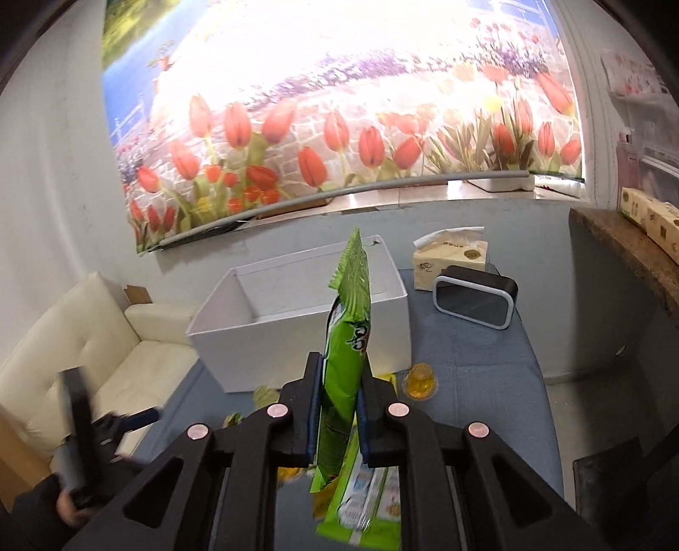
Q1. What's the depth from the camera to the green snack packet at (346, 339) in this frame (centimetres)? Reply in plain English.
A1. The estimated depth of the green snack packet at (346, 339) from the camera is 8.5 cm.

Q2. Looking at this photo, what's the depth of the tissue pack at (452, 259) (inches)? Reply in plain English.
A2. The tissue pack at (452, 259) has a depth from the camera of 16.0 in.

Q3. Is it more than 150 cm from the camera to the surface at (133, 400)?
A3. No.

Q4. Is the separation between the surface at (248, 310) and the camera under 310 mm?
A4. No.

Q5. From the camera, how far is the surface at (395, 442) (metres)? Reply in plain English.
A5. The surface at (395, 442) lies at roughly 0.066 m from the camera.

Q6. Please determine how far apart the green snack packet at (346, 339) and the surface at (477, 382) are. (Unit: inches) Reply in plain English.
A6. Measured point to point, the green snack packet at (346, 339) and the surface at (477, 382) are 11.1 in apart.

